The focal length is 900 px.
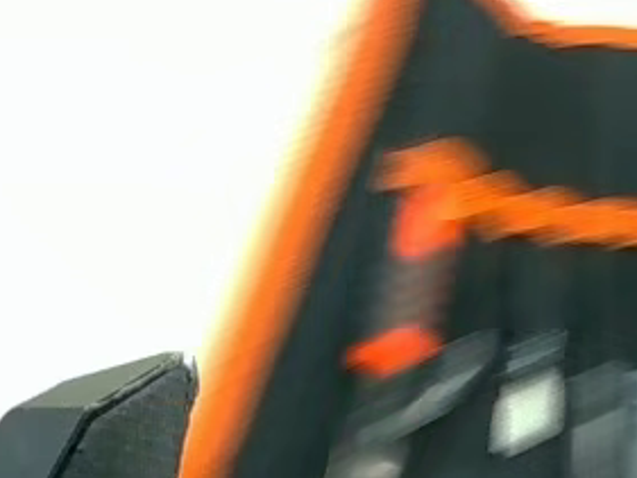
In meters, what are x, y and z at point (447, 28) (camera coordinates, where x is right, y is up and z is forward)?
(0.034, 0.055, 0.234)

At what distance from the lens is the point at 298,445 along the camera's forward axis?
173 millimetres

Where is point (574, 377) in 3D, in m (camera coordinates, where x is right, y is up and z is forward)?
(0.053, -0.029, 0.181)

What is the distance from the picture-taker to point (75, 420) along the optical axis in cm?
7.5

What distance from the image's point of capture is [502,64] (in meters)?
0.231

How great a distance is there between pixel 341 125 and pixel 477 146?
1.29 inches

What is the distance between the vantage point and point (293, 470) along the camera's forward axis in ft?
0.562

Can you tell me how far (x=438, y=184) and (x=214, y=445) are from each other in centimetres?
7.7

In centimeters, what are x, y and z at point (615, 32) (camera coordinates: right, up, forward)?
(8.1, 5.6, 24.0)

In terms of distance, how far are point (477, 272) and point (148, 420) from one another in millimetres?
118

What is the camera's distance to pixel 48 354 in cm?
20.2

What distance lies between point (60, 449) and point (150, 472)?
0.019 m

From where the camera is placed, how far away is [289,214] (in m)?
0.197

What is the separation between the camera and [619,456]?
6.73 inches

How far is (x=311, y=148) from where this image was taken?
0.207 meters

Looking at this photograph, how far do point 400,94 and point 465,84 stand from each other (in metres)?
0.018

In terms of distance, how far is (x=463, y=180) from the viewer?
0.679 feet
